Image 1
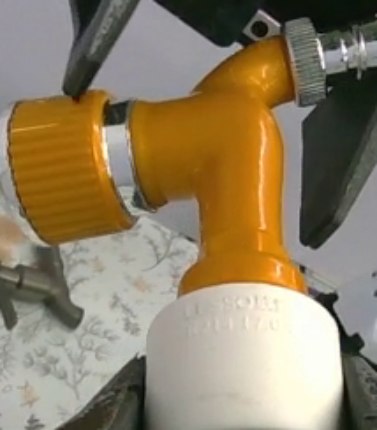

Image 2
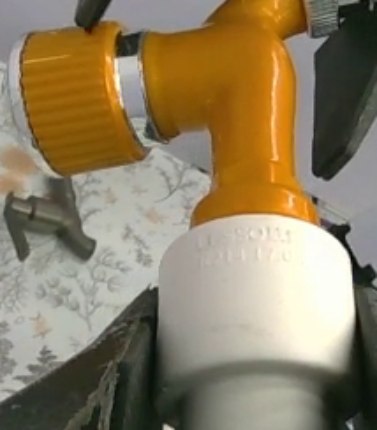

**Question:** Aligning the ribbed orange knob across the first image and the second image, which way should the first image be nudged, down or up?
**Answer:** up

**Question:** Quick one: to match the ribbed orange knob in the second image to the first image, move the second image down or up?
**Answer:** down

